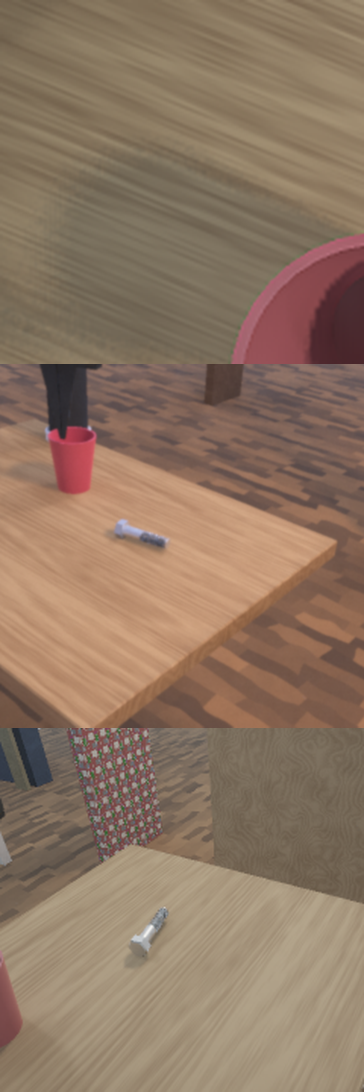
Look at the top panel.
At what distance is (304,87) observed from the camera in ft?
0.836

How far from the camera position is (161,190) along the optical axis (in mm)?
272

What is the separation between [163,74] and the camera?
0.902 feet

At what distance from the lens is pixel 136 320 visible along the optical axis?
0.272m
